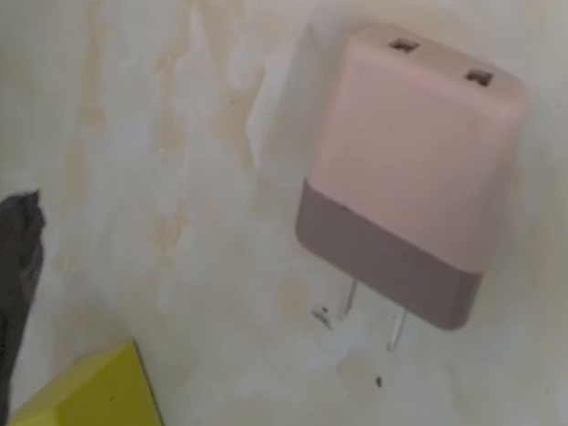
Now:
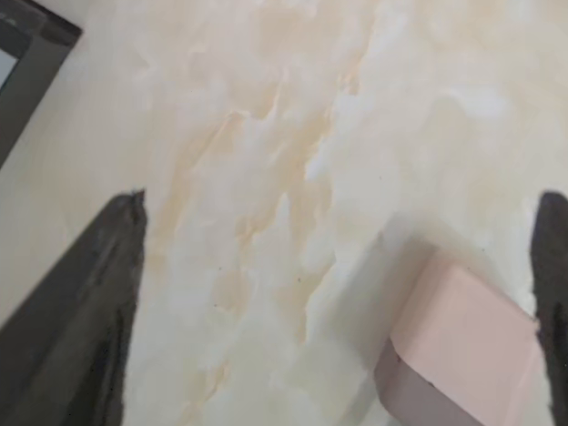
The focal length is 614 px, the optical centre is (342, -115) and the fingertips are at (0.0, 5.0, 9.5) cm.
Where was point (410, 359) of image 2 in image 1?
[316, 177]
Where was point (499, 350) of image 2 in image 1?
[428, 142]
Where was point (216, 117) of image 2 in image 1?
out of view
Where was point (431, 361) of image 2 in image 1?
[337, 178]
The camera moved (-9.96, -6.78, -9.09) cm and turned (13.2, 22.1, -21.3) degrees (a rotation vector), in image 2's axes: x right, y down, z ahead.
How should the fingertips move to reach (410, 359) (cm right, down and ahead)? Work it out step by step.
In image 1: (316, 177)
Lens distortion: small
Corrected for the turn = (316, 177) rotated by (-13.2, -22.1, 21.3) degrees = (-139, 345)
Shift in x = -139 − 410 = -549 px
Pixels from centre = -139 − 342 = -481 px
Depth = (focal length × move right − pixels from centre × move ahead) ÷ shift = (614 × (-9.96) − (-481) × (-9.09)) ÷ (-549) = (-6115.44 − 4372.29) ÷ (-549) = -10487.73 ÷ (-549) = 19.1 cm
Right of the camera ≈ 2.1 cm
Down from the camera ≈ 13.8 cm
Offset = (right, down, depth) − fingertips = (2.1, 13.8, 19.1) − (0.0, 5.0, 9.5) = (2.1, 8.8, 9.6) cm
Between the fingers? no
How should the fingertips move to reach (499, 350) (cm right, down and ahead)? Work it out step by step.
In image 1: (428, 142)
Lens distortion: small
Corrected for the turn = (428, 142) rotated by (-13.2, -22.1, 21.3) degrees = (34, 318)
Shift in x = 34 − 499 = -465 px
Pixels from centre = 34 − 342 = -308 px
Depth = (focal length × move right − pixels from centre × move ahead) ÷ shift = (614 × (-9.96) − (-308) × (-9.09)) ÷ (-465) = (-6115.44 − 2799.72) ÷ (-465) = -8915.16 ÷ (-465) = 19.2 cm
Right of the camera ≈ 4.9 cm
Down from the camera ≈ 13.7 cm
Offset = (right, down, depth) − fingertips = (4.9, 13.7, 19.2) − (0.0, 5.0, 9.5) = (4.9, 8.7, 9.7) cm
Between the fingers? no
